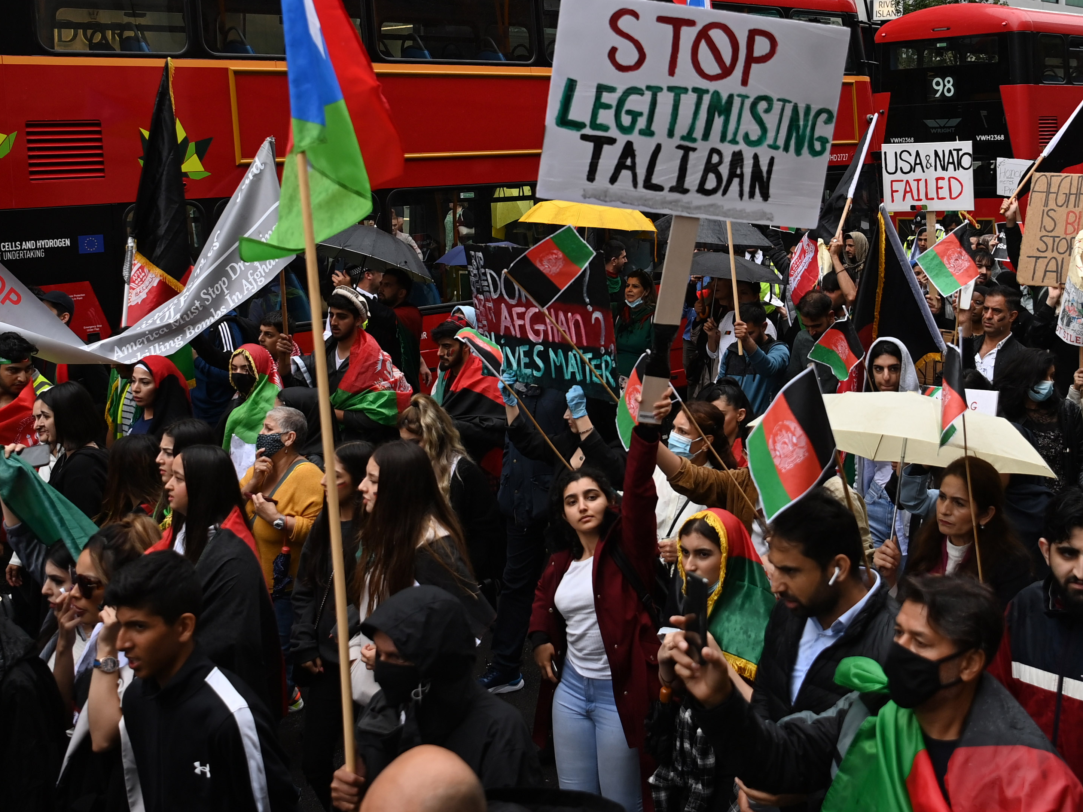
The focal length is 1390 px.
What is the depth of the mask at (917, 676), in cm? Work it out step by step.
Opposite edges: (886, 656), (960, 656)
Physical size ≈ 12.6 cm
Size in pixels = 960 - 886 = 74 px
Distance = focal length * physical size / size in pixels = 1390 * 12.6 / 74 = 236.7 cm
